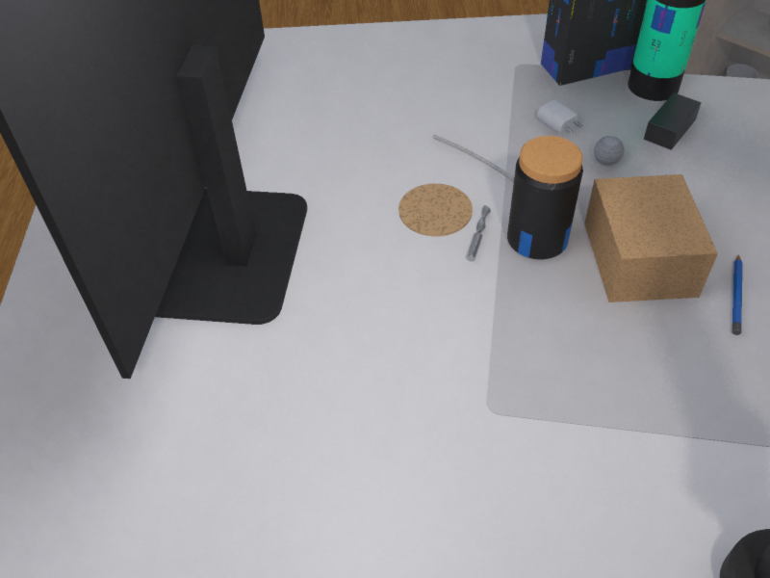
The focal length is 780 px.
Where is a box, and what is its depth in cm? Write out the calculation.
Location: (649, 238)
Opposite edges: (647, 176), (654, 299)
Apparent size = √((654 - 647)² + (299 - 176)²) = 123 px
Real size ≈ 15.0 cm
Depth = focal length · real size / apparent size = 780 · 15.0 / 123 = 95.1 cm
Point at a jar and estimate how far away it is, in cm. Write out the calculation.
Location: (544, 197)
Opposite edges: (531, 257), (555, 136)
Apparent size = √((555 - 531)² + (257 - 136)²) = 123 px
Real size ≈ 14.8 cm
Depth = focal length · real size / apparent size = 780 · 14.8 / 123 = 93.9 cm
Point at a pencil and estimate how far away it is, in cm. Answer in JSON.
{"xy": [737, 297], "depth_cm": 90.8}
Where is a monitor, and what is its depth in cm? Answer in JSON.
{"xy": [145, 159], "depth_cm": 70.7}
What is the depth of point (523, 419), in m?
0.822
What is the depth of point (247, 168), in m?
1.100
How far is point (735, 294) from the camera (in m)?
0.912
